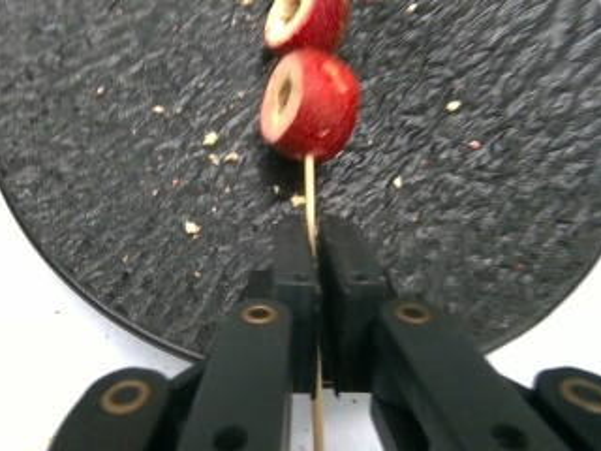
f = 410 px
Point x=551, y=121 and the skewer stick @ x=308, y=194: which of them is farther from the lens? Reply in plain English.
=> Seen from the camera, of point x=551, y=121 and the skewer stick @ x=308, y=194 the further one is point x=551, y=121.
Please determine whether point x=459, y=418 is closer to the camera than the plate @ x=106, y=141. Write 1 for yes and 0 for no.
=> 1
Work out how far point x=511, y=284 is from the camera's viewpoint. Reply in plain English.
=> The camera depth at point x=511, y=284 is 11.7 cm.
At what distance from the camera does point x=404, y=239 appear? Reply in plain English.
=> Point x=404, y=239 appears at a camera distance of 12.6 cm.
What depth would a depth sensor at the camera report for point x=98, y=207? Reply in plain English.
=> Point x=98, y=207 lies at roughly 11.1 cm from the camera.
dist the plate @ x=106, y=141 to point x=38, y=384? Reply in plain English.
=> The distance of the plate @ x=106, y=141 from point x=38, y=384 is about 7.3 cm.
